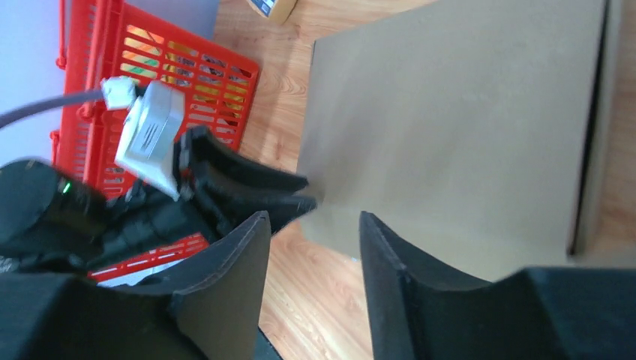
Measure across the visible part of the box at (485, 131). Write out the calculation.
True size ~ 25.9 cm
Opposite edges: (307, 108), (604, 147)
Size in the image = sqrt((604 - 307)**2 + (147 - 108)**2) = 300 px
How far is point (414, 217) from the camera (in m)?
0.261
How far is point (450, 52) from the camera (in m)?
0.249
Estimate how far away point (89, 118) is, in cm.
39.5
